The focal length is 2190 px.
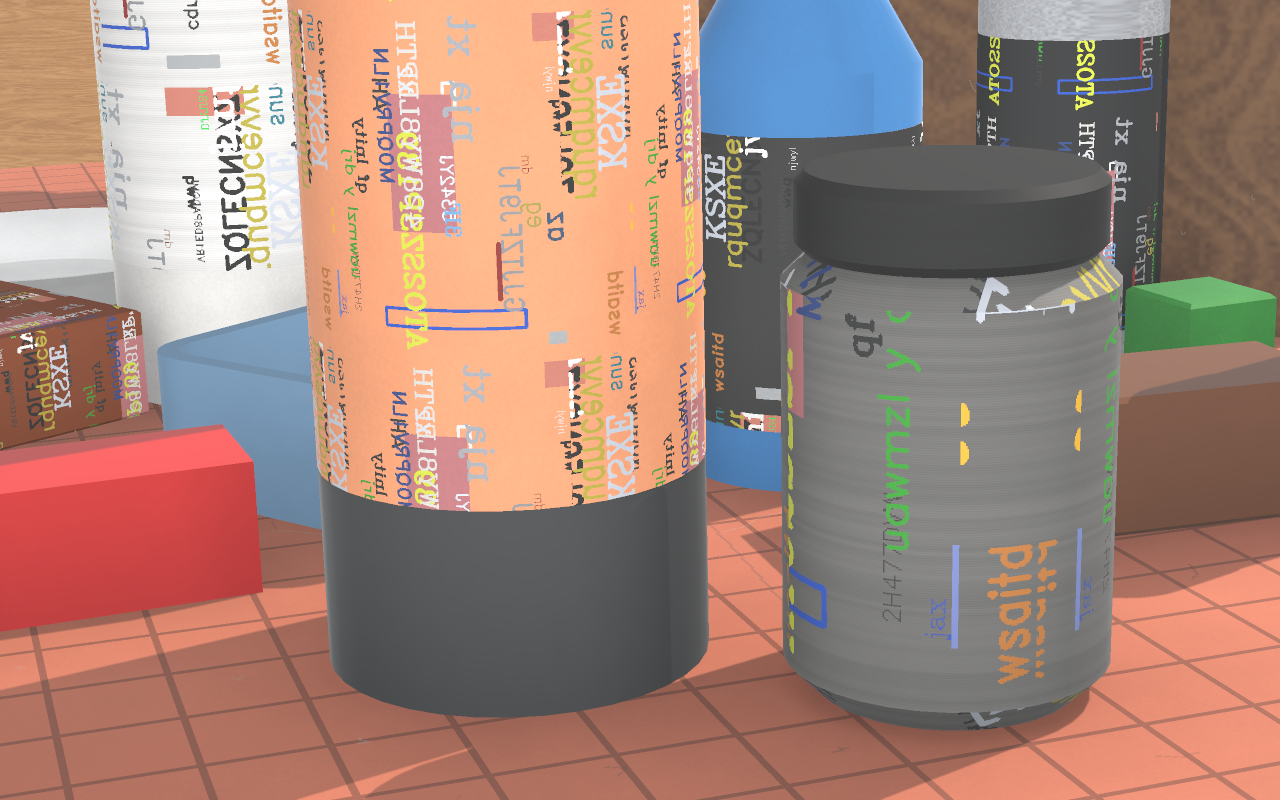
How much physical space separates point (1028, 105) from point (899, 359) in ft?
0.851

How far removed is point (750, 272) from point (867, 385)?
0.493 feet

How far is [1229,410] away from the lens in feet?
1.626

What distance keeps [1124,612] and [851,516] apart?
0.304 ft

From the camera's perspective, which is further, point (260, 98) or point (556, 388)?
point (260, 98)

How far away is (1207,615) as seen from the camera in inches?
17.60

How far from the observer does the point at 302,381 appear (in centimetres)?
50.9

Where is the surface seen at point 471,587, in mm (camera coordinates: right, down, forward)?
(-31, 34, 399)

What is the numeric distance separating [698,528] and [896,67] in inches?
5.84

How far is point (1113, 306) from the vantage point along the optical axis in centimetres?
38.4

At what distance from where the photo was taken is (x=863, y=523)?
15.11 inches

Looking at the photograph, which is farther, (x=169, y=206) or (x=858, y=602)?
(x=169, y=206)

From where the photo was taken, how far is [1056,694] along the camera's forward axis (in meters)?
0.391

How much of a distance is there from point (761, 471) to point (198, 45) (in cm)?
19.9

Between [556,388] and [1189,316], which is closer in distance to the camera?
[556,388]

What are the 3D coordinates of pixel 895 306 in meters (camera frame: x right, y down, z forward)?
(0.043, -0.016, 0.371)

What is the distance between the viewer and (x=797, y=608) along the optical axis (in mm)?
403

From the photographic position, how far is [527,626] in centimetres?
40.0

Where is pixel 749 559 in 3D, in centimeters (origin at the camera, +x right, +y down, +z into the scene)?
(2.4, 3.5, 48.8)

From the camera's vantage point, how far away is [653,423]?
15.86 inches

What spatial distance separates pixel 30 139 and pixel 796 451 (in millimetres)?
3894
